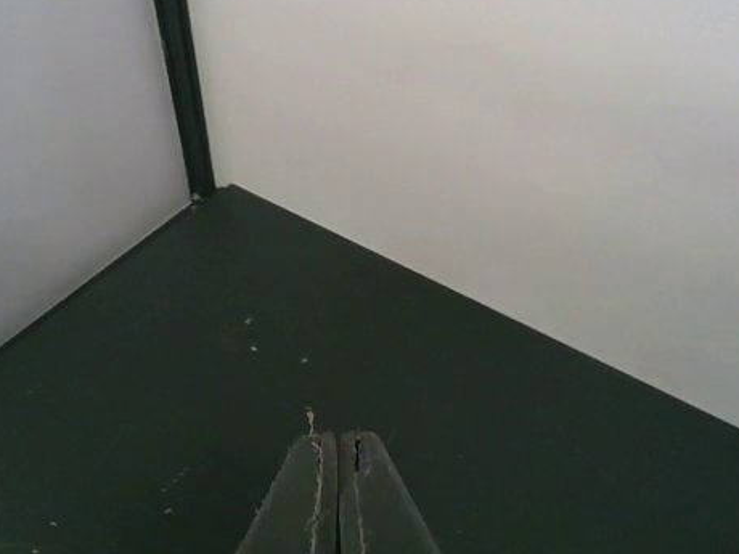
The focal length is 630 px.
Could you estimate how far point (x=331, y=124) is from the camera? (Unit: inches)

about 27.8 inches

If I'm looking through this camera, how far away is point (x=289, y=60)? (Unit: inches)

about 26.8 inches

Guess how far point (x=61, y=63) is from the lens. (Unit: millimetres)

about 634 millimetres

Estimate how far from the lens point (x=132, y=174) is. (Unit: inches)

about 31.3 inches

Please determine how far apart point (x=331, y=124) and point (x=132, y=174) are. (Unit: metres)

about 0.284 metres

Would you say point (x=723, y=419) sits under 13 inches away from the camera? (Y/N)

N

